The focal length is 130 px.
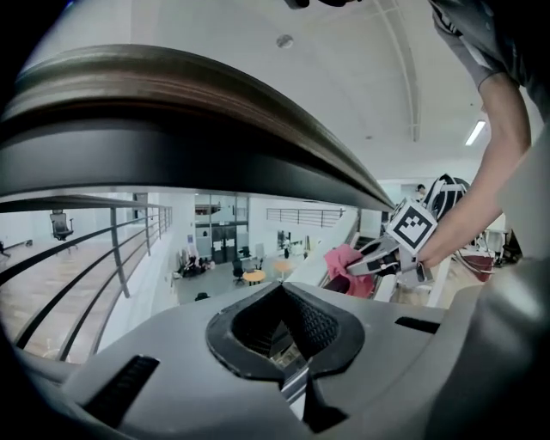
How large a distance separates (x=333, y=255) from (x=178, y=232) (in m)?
8.00

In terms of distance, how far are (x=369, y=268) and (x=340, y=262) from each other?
0.06 metres

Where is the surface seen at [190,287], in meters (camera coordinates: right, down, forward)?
(-4.140, 3.206, 4.971)

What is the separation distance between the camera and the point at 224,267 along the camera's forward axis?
7.46 m

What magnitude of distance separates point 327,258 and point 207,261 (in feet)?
28.46

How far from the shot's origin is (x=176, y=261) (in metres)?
5.83

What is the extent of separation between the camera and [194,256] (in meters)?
6.18

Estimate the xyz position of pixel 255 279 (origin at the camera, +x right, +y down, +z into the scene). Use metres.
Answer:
(-0.982, 2.550, 5.107)

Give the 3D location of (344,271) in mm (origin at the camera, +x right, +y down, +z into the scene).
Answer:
(144, 116, 260)

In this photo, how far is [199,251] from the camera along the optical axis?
6.98 metres

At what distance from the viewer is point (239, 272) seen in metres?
5.99

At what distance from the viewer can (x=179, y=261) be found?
19.405 ft

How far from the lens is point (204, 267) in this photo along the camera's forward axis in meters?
6.78

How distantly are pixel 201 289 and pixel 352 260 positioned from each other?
680.8 cm

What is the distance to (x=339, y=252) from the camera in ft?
0.91

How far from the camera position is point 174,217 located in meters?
5.82
